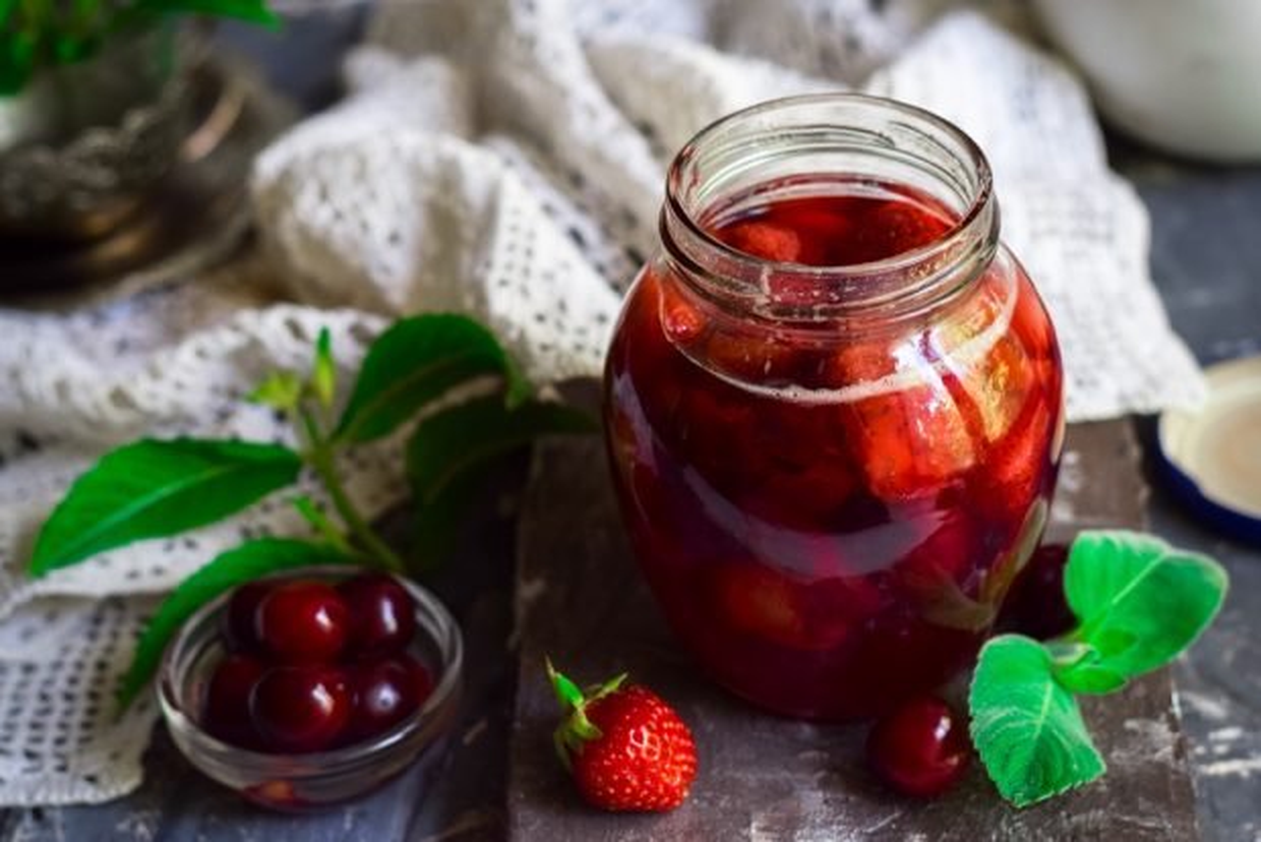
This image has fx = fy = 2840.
Question: Find the true width of the dark red cherry located at x=920, y=747. Answer in cm. A rough figure will do. Tell me briefly.
Answer: Measured across, the dark red cherry located at x=920, y=747 comes to 2 cm.

Question: Not the length, the width: how wide is the small glass bowl in cm? A rough figure will do. Tell me briefly.
Answer: The width across the small glass bowl works out to 6 cm.

Question: length the red strawberry please
Answer in cm. A rough figure will do. Tell me briefly.
Answer: From one end to the other, the red strawberry is roughly 4 cm.

Question: Width of the red strawberry greater than 3.5 cm? Return a boolean.
Answer: false

